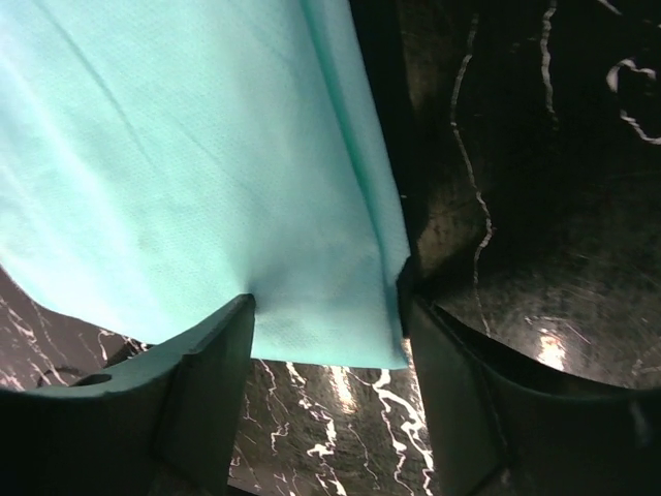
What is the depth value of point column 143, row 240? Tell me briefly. That's 6.2 in.
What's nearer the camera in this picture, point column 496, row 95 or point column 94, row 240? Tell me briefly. It looks like point column 496, row 95 is nearer.
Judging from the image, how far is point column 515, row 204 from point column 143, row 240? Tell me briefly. I'd say 5.3 in.
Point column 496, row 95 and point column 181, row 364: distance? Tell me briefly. It's about 4.0 in.
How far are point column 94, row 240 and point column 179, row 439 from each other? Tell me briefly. 4.7 in or so.
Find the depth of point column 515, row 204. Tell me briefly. The camera is 4.6 in from point column 515, row 204.
